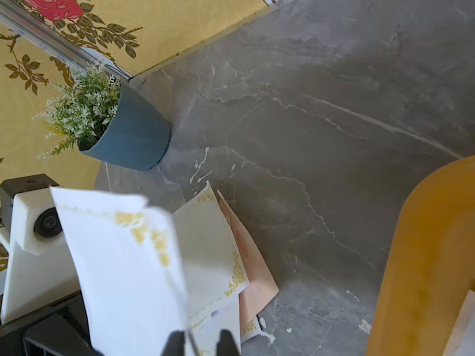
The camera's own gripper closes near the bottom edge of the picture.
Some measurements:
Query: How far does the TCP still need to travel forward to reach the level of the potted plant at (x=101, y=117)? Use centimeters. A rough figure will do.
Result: 41 cm
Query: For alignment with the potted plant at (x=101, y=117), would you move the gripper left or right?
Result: left
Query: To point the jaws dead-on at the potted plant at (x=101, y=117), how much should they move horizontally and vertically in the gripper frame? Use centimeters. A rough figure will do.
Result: left by 15 cm and down by 6 cm
